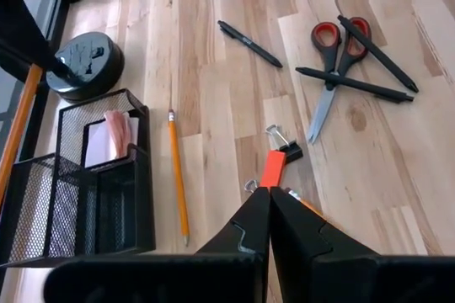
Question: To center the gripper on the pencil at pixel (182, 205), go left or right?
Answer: Left.

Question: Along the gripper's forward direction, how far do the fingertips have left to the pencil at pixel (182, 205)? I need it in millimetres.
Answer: Roughly 194 millimetres.

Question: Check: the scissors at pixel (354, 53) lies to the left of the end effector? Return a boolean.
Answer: False

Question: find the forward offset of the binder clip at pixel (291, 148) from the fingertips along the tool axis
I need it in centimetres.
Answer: Roughly 21.3 centimetres.

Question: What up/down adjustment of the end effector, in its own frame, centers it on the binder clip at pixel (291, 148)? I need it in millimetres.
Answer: Down: 50 millimetres.

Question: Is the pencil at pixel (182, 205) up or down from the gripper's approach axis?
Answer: Down.

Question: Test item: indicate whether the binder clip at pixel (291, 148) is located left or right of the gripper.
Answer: Right.

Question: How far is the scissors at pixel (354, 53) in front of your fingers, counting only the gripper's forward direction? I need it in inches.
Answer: Roughly 11.4 inches.

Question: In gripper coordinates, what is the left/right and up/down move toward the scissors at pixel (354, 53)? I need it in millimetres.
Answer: Right: 129 millimetres, then up: 58 millimetres.

